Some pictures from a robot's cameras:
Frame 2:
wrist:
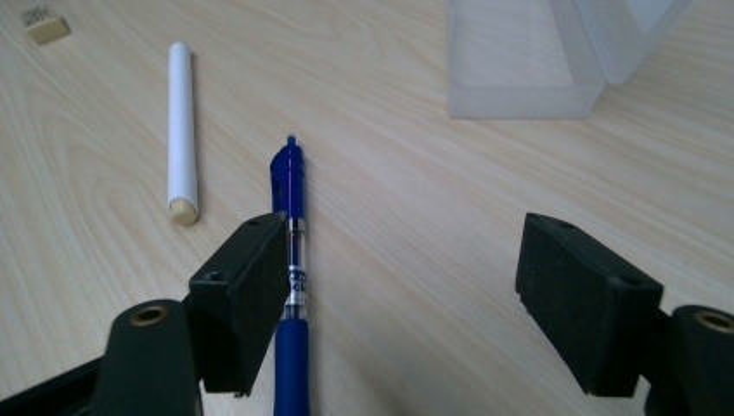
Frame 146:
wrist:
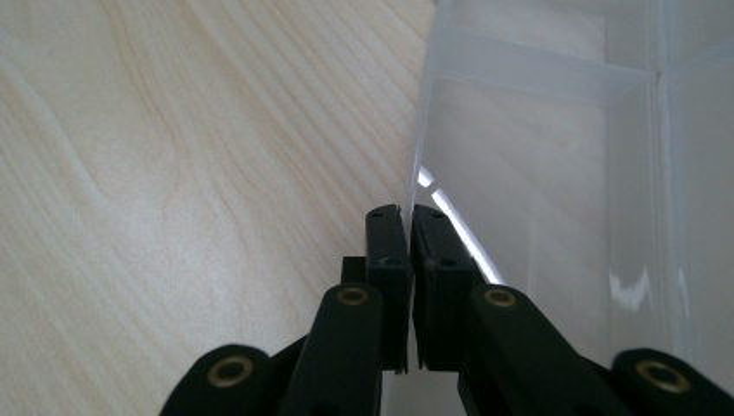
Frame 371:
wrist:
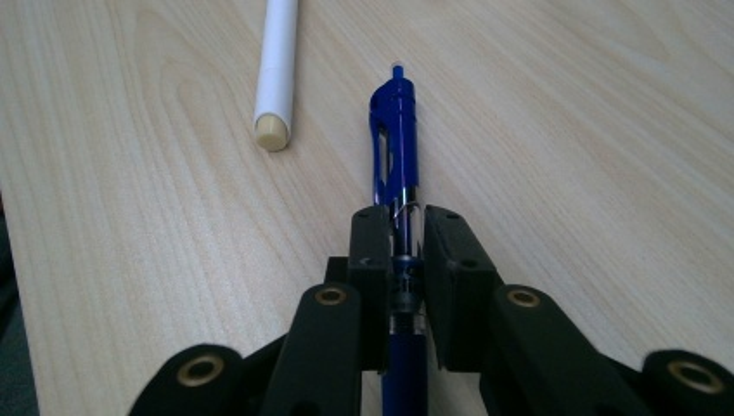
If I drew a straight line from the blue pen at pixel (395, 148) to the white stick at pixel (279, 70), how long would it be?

6.3 cm

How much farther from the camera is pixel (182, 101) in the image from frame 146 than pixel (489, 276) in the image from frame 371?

6.5 cm

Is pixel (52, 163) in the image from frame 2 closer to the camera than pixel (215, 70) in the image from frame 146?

no

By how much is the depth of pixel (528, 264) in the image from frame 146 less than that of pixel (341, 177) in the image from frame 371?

3.2 cm

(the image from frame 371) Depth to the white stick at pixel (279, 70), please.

13.7 cm

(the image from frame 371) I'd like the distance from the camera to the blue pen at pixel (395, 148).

10.2 cm

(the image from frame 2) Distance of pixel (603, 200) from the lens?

15.7 cm

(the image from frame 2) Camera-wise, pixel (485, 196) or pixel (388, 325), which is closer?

pixel (388, 325)

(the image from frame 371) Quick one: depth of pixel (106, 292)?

11.2 cm

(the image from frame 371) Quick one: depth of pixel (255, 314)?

10.8 cm

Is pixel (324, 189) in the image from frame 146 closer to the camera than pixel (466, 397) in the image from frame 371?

no

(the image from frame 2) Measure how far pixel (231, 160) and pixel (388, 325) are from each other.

11.7 cm

